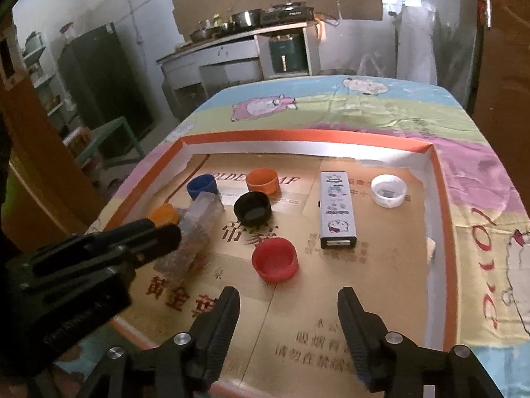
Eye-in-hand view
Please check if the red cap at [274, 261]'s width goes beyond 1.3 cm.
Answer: Yes.
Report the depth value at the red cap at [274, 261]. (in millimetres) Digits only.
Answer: 161
